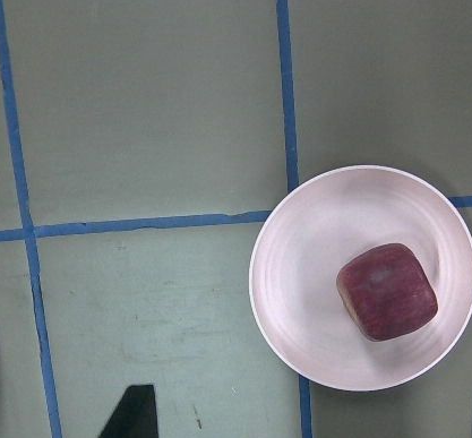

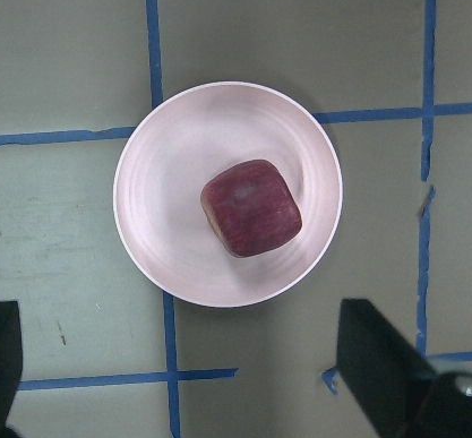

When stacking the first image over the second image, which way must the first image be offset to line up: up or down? up
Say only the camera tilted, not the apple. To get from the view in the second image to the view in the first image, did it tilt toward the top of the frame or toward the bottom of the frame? toward the top of the frame
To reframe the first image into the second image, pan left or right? right
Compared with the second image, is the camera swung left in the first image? yes
